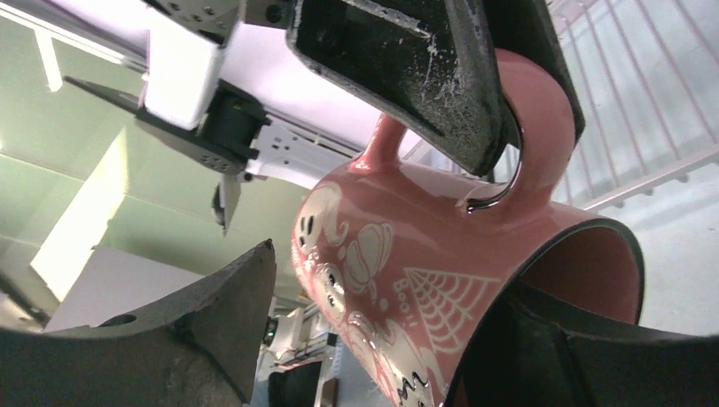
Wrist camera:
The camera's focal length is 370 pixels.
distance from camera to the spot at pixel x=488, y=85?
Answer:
It's 8.2 cm away.
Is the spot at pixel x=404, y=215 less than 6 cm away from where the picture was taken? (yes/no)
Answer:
no
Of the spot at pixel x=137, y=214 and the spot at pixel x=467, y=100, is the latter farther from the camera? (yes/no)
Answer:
no
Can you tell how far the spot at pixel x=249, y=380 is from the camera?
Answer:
Approximately 10.7 cm.
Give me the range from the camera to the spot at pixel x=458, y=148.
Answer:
I'd say 9.1 cm.
